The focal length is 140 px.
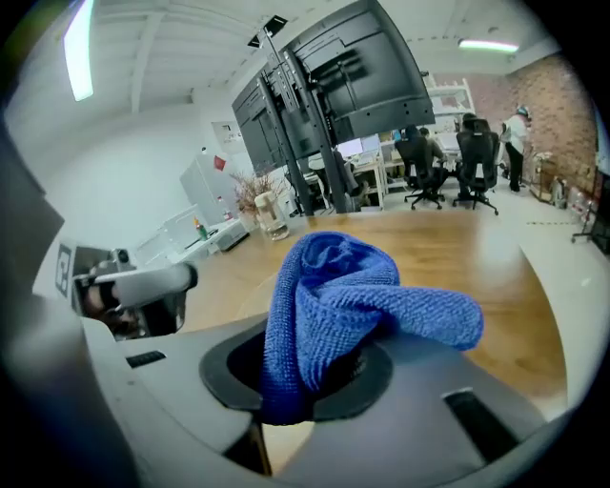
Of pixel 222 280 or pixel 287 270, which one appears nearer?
pixel 287 270

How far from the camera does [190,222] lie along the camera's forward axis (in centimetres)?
91.8

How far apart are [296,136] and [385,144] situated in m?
2.580

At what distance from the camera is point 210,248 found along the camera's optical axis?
3.215 ft

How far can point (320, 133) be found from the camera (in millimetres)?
522

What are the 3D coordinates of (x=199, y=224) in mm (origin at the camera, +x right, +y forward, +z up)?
(-699, 852, 117)

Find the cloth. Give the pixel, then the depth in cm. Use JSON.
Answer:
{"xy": [335, 295], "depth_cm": 6.6}

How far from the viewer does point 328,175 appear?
2.025 ft

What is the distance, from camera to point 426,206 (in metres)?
1.708

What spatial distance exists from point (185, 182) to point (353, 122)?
1.929 metres

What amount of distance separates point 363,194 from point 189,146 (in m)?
2.748

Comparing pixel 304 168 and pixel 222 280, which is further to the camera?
pixel 304 168

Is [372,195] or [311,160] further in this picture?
[372,195]

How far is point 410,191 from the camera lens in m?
2.342

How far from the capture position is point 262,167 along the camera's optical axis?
1.006 meters

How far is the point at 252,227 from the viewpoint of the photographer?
699 millimetres

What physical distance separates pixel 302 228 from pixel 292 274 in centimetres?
44.6

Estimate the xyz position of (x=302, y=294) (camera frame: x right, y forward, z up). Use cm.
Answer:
(0.0, 7.0, -2.7)
